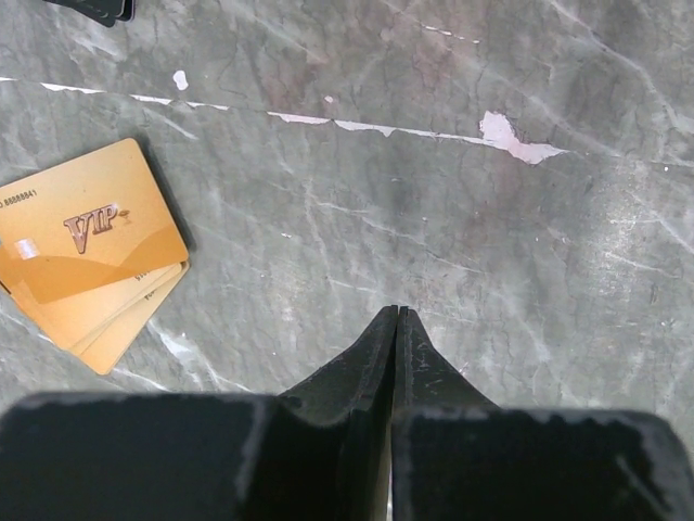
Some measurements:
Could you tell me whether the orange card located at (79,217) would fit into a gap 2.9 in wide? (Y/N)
Y

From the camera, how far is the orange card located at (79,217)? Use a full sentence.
The camera sees the orange card located at (79,217) at a depth of 7.9 in.

